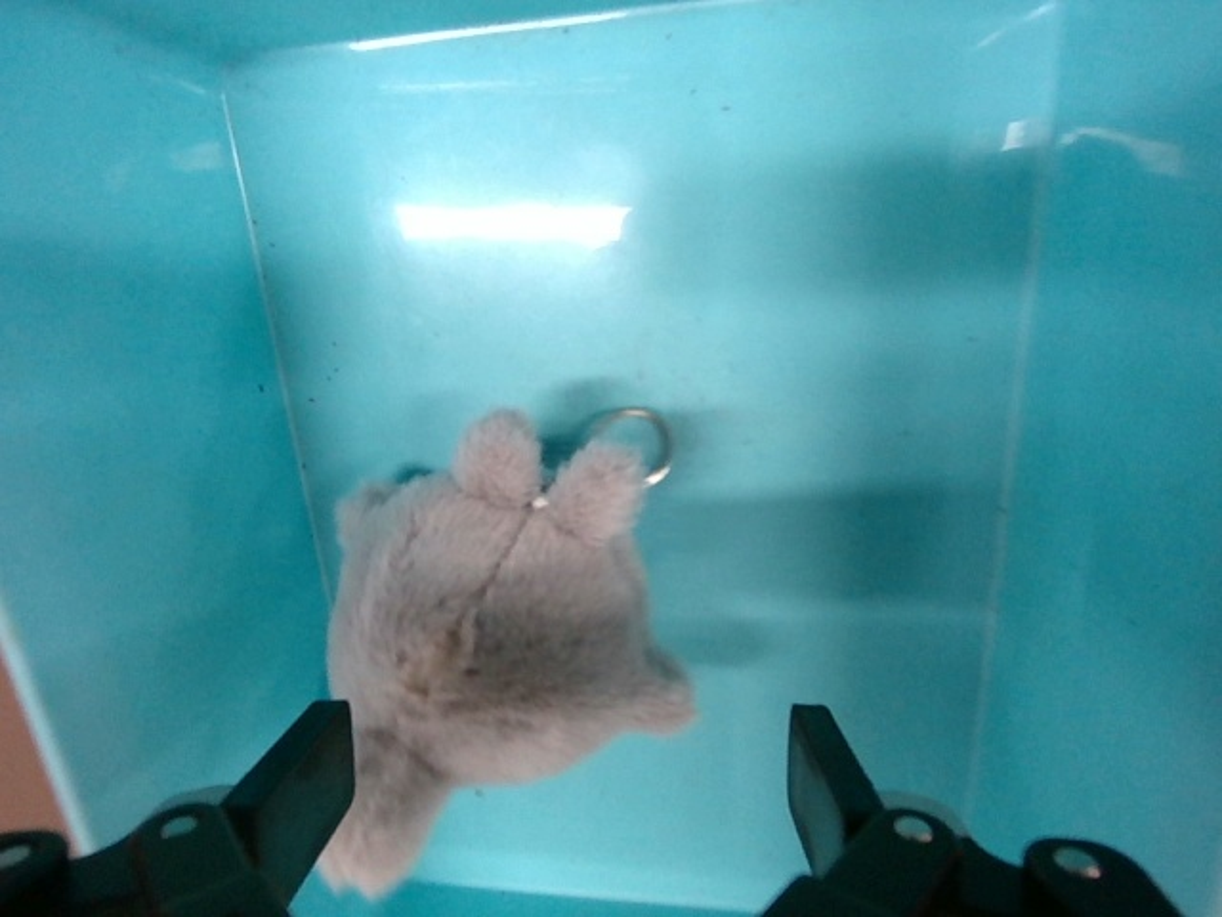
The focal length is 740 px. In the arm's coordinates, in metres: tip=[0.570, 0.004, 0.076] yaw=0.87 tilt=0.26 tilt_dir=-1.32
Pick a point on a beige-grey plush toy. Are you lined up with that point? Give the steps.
Beige-grey plush toy: at (495, 631)
Spot straight below the gripper: (578, 720)
Offset right in the picture ≈ -0.019 m
Offset up in the picture ≈ 0.022 m
Picture right, in the arm's axes = (cos(yaw), sin(yaw)) = (cos(0.87), sin(0.87)) = (0.645, 0.764)
Picture up, in the arm's axes = (-sin(yaw), cos(yaw)) = (-0.764, 0.645)
Move = offset right · picture right + offset up · picture up = -0.019 · (0.645, 0.764) + 0.022 · (-0.764, 0.645) = (-0.029, 0.000) m
Target = tip + move = (0.570, 0.004) + (-0.029, 0.000) = (0.541, 0.004) m
Length of the move = √((-0.029)² + 0.000²) = 0.029 m
Lined up (within 0.02 m)? 0.029 ≥ 0.02, so no
